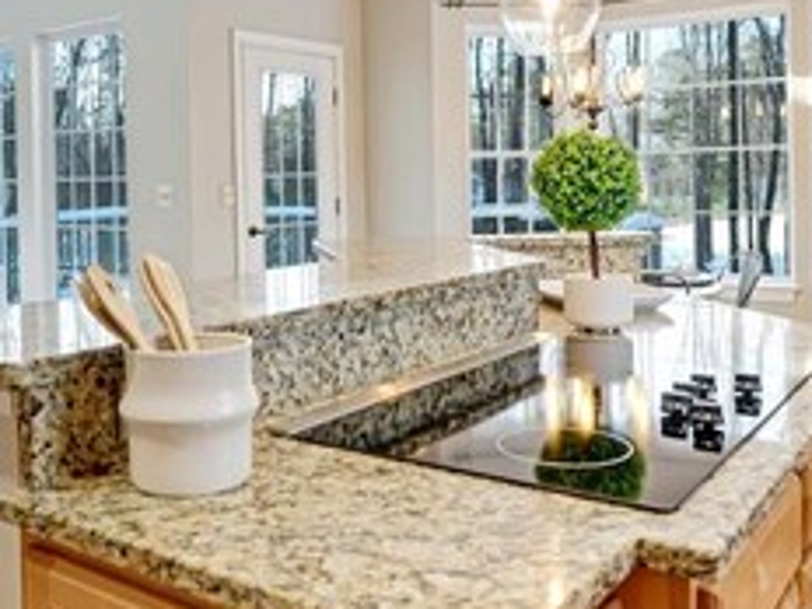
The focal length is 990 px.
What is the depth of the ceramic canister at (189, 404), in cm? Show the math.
Edge pixels: (203, 333), (203, 497)
True size ≈ 17.9 cm
Size in pixels = 497 - 333 = 164 px
Depth = focal length × true size / size in pixels = 990 × 17.9 / 164 = 108.1 cm
